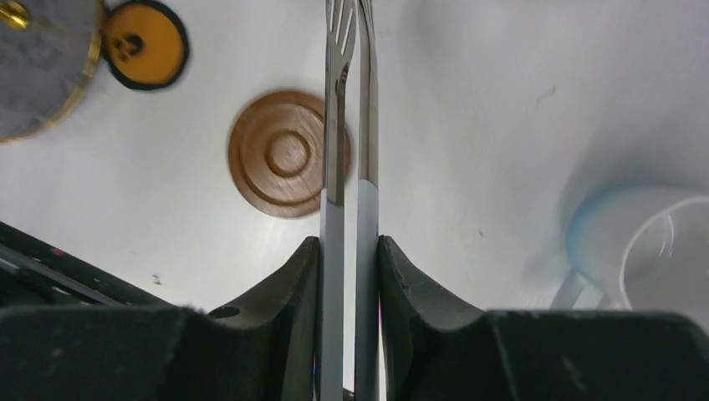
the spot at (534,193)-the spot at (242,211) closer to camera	the spot at (534,193)
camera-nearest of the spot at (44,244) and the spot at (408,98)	the spot at (408,98)
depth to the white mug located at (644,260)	10.9 inches
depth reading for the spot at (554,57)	10.7 inches
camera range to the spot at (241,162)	12.5 inches
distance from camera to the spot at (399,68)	11.5 inches
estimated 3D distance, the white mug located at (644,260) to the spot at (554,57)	6.7 inches
